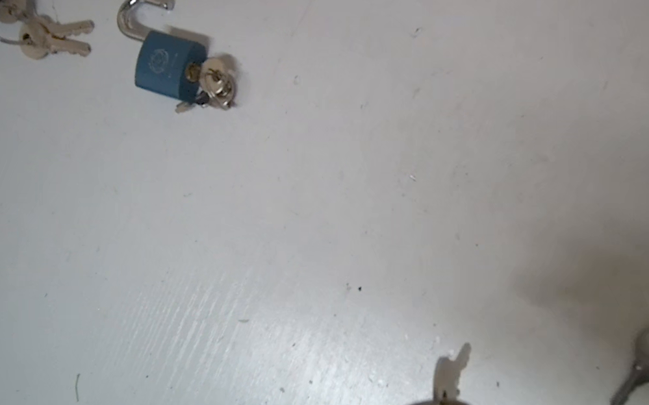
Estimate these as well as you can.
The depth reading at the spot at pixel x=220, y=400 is one hundred ninety-eight millimetres.
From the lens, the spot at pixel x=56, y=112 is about two hundred forty-nine millimetres away.
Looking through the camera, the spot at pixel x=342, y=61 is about one hundred eighty-two millimetres away.
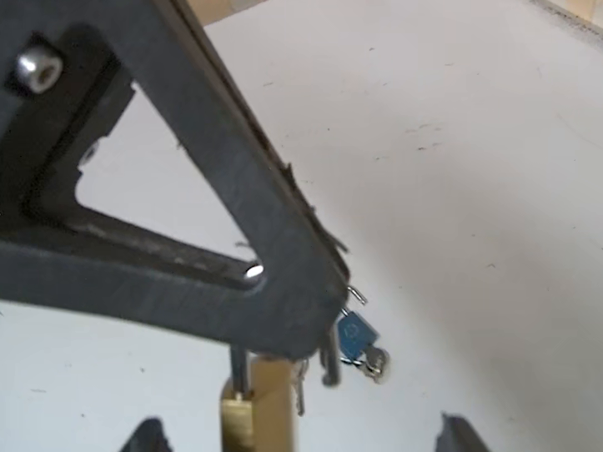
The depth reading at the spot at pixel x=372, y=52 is six hundred sixteen millimetres.
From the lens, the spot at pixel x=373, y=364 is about three hundred ninety-six millimetres away.
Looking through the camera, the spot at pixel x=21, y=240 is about ninety-five millimetres away.
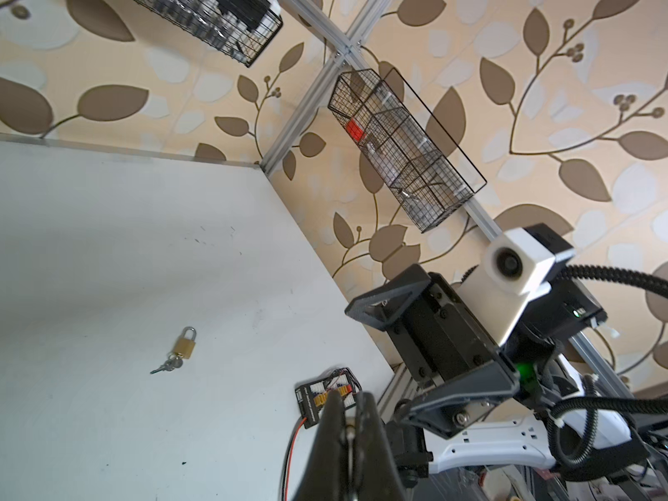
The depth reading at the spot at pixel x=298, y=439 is four hundred eighty-five millimetres.
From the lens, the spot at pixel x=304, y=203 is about nine hundred twenty millimetres away.
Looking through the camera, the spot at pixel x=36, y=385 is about three hundred thirty-eight millimetres away.
